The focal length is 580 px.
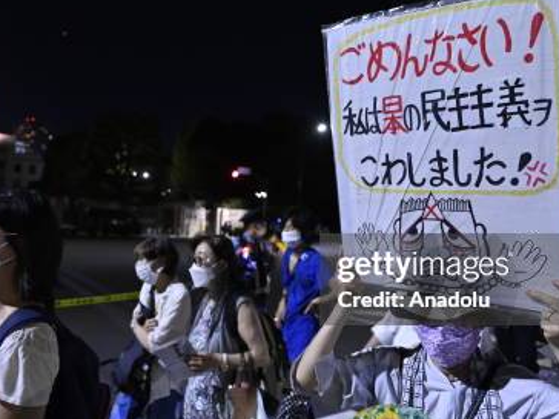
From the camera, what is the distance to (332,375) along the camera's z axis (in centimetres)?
226

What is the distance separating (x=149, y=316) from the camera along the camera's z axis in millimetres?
4384

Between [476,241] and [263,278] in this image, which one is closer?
[476,241]

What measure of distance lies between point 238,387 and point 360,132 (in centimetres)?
170

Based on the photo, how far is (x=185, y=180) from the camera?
4883cm

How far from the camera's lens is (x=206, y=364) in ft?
10.9

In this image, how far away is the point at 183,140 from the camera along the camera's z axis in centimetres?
4954

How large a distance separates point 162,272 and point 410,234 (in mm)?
2505

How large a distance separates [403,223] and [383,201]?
11 centimetres

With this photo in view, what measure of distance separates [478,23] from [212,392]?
2.36 meters

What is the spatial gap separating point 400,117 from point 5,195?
60.0 inches

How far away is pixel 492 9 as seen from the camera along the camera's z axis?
221 cm

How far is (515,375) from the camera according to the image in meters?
2.15

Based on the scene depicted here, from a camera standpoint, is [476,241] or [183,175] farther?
[183,175]

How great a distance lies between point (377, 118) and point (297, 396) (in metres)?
1.60

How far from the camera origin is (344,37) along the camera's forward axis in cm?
252

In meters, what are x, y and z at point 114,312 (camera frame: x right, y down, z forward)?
(-3.10, 1.93, 10.75)

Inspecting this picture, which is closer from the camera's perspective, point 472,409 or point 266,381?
point 472,409

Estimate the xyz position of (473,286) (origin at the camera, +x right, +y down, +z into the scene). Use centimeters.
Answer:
(69, 27, 214)

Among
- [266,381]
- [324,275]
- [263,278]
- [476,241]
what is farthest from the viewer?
[263,278]

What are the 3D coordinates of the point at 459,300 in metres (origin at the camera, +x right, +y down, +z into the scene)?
(0.65, 0.32, 2.16)

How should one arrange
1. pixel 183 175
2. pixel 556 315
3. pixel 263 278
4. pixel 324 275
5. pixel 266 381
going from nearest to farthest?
pixel 556 315, pixel 266 381, pixel 324 275, pixel 263 278, pixel 183 175

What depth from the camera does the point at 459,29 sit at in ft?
7.39
